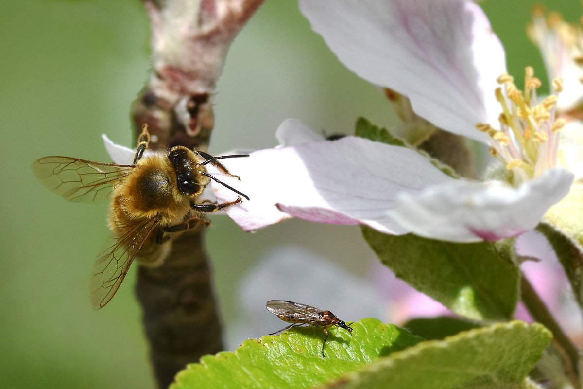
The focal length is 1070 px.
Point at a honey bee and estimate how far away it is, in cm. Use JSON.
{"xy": [137, 203], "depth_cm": 8.8}
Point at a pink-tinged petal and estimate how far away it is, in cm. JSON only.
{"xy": [327, 184], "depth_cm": 7.3}
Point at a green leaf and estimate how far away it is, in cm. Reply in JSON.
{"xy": [454, 272], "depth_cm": 7.4}
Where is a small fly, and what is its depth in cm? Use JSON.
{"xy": [305, 316], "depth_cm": 7.7}
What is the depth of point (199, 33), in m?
0.078
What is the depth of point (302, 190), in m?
0.072
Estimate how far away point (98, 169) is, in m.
0.092
